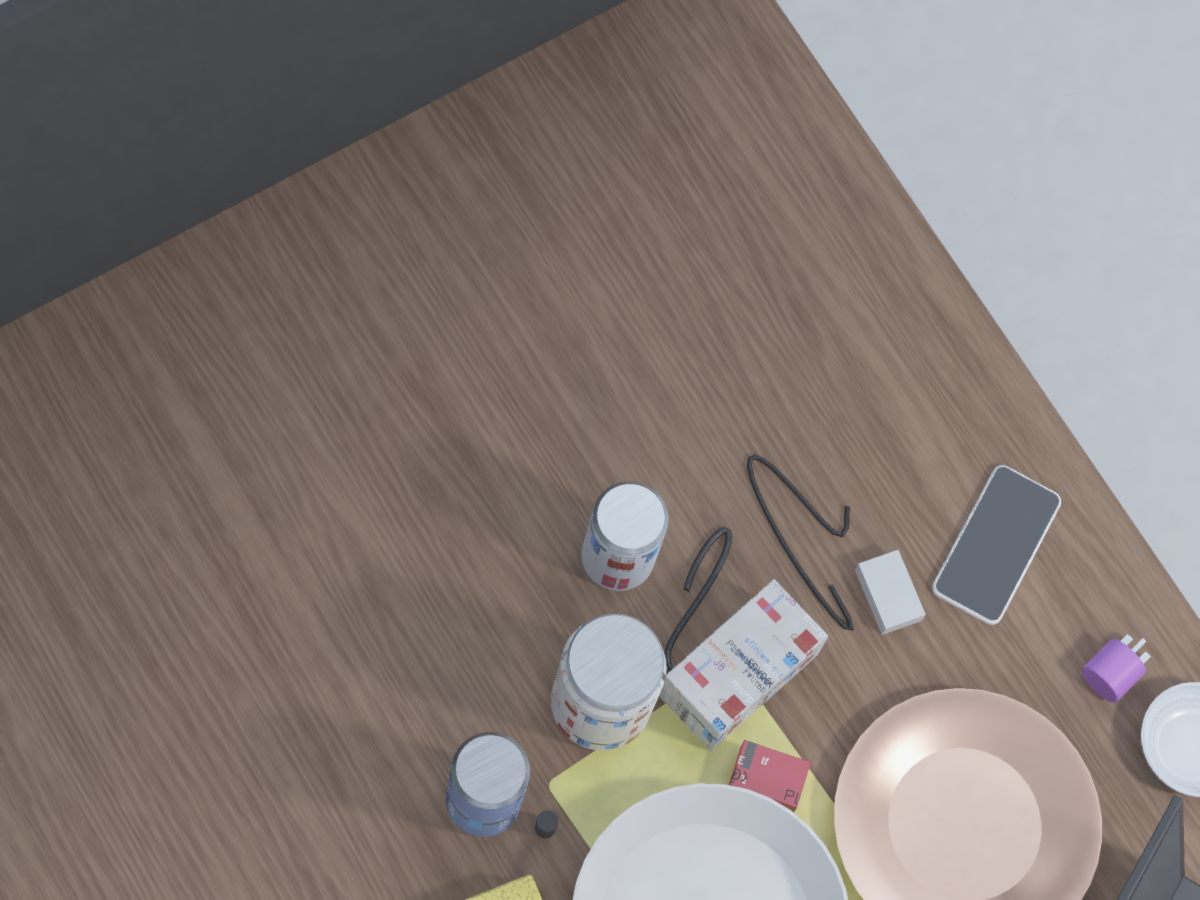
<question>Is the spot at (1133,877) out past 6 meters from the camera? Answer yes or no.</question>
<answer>No.</answer>
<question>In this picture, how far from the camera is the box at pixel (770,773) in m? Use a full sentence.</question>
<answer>The photo places the box at pixel (770,773) at a depth of 2.71 meters.</answer>
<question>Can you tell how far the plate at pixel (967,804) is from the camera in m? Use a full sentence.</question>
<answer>The plate at pixel (967,804) has a depth from the camera of 2.74 meters.</answer>
